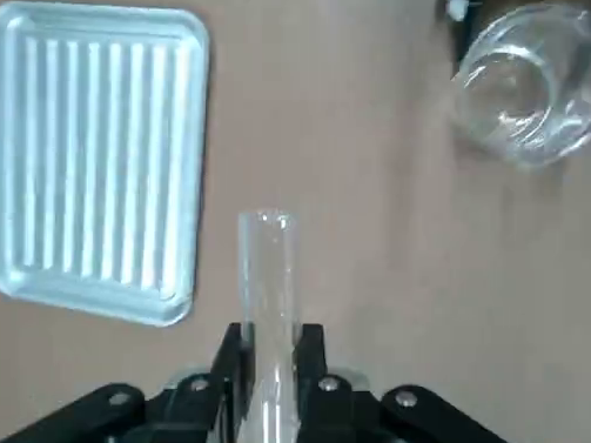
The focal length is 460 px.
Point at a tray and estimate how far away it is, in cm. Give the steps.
Pixel: (96, 87)
Opposite edges: (82, 310), (99, 6)
Size in pixels = √((99 − 82)² + (310 − 6)²) = 304 px
Actual size ≈ 25.9 cm
Depth = focal length × actual size / size in pixels = 460 × 25.9 / 304 = 39.2 cm
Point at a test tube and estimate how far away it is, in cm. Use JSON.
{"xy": [267, 232], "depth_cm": 13.8}
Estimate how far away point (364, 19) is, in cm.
33.8
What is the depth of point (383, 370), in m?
0.370
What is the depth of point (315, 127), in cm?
35.5
